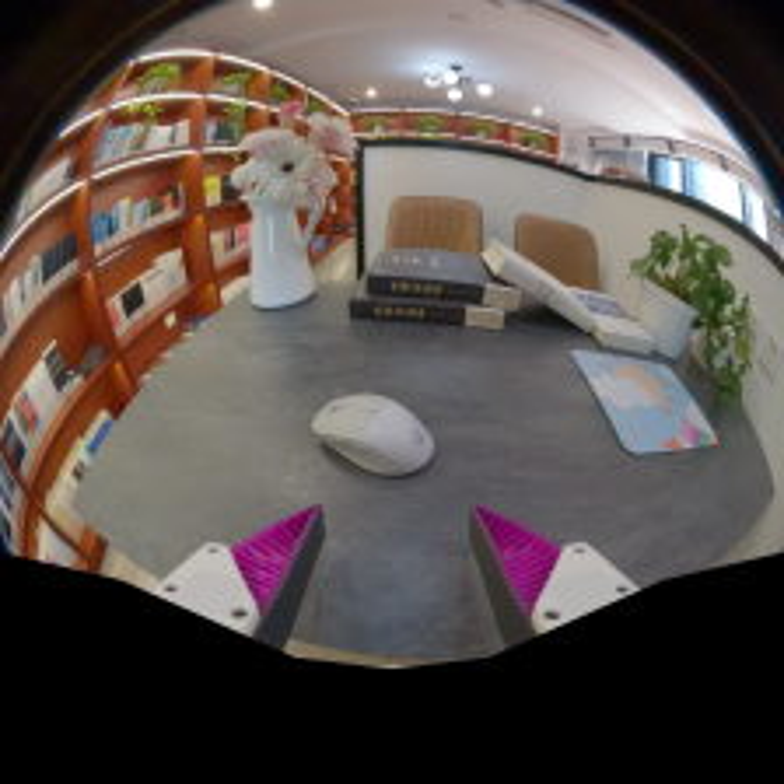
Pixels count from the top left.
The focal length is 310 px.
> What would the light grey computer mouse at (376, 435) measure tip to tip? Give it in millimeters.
98 mm
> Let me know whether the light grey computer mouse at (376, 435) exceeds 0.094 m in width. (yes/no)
No
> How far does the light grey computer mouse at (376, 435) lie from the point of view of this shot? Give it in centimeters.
23.4 cm
